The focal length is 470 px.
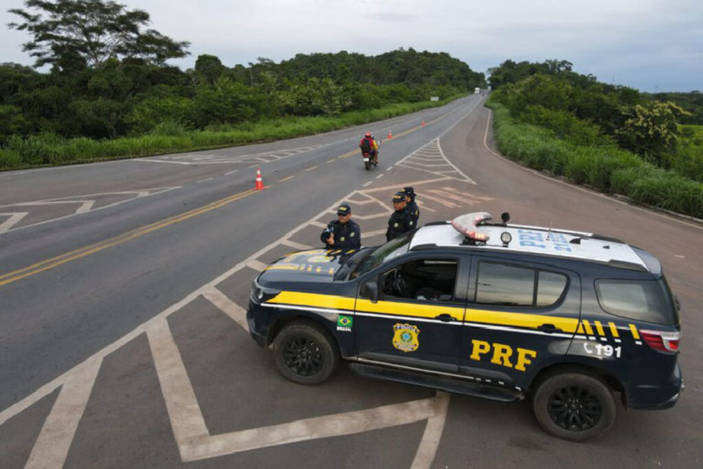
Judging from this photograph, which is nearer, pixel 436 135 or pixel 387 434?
pixel 387 434

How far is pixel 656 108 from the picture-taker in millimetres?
38531

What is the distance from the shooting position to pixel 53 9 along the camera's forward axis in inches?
2172

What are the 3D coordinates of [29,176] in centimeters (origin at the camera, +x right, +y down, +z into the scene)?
(-1259, -228, 1833)

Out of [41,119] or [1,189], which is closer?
[1,189]

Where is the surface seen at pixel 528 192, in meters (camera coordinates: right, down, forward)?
(6.39, -1.51, 16.95)

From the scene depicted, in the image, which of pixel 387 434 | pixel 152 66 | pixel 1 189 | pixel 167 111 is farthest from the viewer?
pixel 152 66

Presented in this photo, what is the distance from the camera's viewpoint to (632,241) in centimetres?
1115

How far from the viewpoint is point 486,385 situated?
4723 mm

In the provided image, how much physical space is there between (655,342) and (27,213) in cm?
1429

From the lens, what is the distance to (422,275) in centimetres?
547

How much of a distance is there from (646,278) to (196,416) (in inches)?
179

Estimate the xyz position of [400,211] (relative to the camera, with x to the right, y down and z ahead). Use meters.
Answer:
(0.80, -0.37, 7.62)

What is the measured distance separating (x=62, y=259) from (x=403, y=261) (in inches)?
288

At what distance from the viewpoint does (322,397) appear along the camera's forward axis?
512cm

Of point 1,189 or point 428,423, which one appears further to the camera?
point 1,189

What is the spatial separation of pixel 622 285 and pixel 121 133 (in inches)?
2166

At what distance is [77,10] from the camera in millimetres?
56438

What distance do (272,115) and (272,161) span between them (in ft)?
72.4

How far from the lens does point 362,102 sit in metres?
57.6

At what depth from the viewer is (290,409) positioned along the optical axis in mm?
4895

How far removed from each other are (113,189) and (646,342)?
1622 centimetres

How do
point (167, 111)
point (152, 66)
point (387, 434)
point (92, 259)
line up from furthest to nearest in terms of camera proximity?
point (152, 66) > point (167, 111) > point (92, 259) > point (387, 434)
